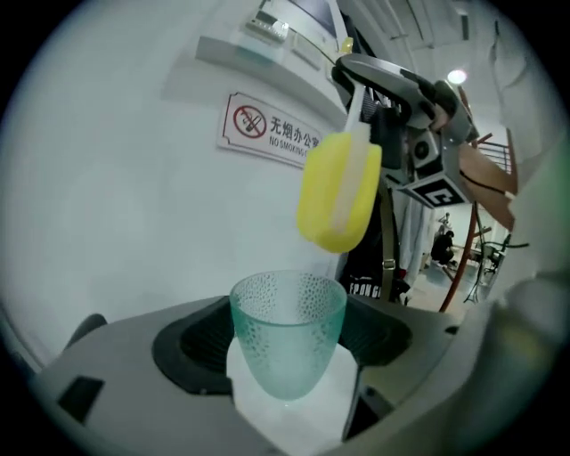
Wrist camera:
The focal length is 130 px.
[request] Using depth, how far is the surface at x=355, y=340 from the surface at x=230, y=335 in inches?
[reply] 3.4 inches
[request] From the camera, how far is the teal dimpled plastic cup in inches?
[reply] 2.4 inches
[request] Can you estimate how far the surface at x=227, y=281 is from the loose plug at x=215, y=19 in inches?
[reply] I don't see any loose plug in this image.
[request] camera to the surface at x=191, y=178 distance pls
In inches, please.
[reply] 6.6 inches
